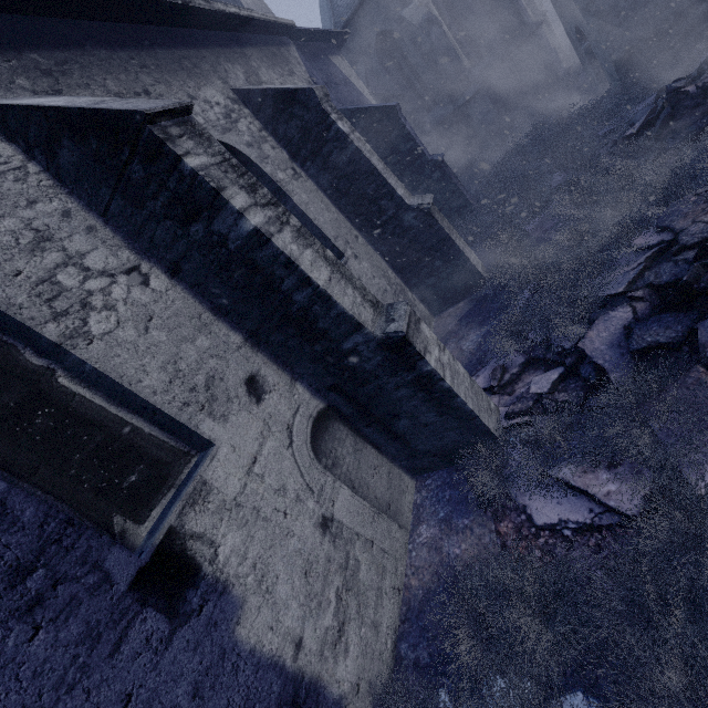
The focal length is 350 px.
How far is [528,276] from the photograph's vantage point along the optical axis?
626cm

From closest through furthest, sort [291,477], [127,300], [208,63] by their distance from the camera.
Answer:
1. [127,300]
2. [291,477]
3. [208,63]

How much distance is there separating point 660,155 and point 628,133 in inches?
39.3

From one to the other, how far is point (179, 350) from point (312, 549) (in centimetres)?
240

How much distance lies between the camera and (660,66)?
8.27 metres

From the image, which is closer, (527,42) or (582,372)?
(582,372)

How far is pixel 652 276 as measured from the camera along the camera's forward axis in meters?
4.12

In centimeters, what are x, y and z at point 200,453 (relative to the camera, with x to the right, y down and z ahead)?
(-153, 99, 353)

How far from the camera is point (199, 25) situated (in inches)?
251

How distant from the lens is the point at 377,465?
4.80 metres

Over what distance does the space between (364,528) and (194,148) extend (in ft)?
14.1

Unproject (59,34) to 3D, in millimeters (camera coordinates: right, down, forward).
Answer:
(-3442, -3726, 4133)

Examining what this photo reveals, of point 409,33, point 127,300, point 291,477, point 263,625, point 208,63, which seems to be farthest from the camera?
point 409,33

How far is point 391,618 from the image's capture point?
12.7 feet

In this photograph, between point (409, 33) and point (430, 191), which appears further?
point (409, 33)

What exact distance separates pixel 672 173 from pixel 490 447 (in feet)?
16.5

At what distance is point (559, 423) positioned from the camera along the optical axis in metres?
3.82

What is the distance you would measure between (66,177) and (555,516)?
5632 mm

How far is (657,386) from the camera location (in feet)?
11.0

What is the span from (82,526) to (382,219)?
6.69 meters

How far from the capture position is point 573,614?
8.70ft

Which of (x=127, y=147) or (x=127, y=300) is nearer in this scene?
(x=127, y=147)

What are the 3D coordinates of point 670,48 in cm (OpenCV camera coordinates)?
(755, -729, 844)
